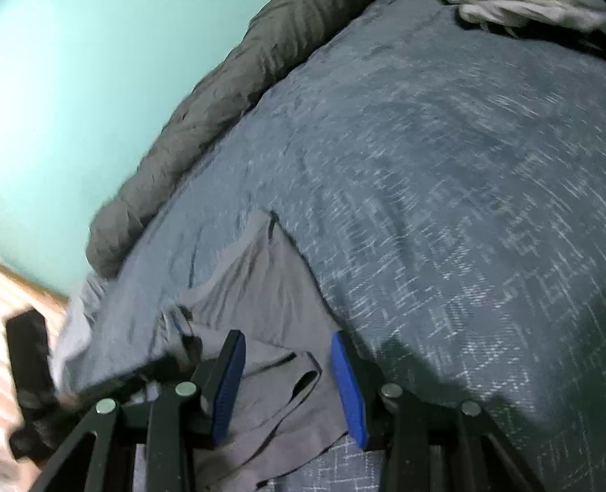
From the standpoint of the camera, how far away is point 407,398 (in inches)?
2.85

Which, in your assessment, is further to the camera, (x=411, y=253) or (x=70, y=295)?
(x=70, y=295)

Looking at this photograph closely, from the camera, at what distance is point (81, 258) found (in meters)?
1.25

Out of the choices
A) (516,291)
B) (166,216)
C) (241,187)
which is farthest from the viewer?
(166,216)

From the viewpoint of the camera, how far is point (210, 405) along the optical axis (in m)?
0.07

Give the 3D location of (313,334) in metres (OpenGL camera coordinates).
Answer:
(0.007, -0.056, -0.168)

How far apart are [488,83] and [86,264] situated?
184.8 cm

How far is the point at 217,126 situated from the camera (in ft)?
2.42

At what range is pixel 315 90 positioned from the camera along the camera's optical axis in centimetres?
43.9

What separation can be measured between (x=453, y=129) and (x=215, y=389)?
0.21m

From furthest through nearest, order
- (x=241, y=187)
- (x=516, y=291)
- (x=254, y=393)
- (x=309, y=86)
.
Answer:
(x=309, y=86), (x=241, y=187), (x=254, y=393), (x=516, y=291)

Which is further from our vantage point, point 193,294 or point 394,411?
point 193,294

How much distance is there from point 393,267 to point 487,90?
0.560 ft

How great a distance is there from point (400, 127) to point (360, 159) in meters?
0.05

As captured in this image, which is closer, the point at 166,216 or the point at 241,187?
the point at 241,187

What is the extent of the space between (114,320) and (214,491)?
2.442ft

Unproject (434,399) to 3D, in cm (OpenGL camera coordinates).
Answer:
(5.8, -6.5, -9.6)

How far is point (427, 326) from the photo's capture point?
0.12 meters

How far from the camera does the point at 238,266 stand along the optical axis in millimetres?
288

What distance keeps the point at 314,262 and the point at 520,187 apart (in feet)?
0.49

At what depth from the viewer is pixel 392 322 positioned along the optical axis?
0.440ft

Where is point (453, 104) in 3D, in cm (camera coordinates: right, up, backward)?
(12.3, 11.8, -18.0)

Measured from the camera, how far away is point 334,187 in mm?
236
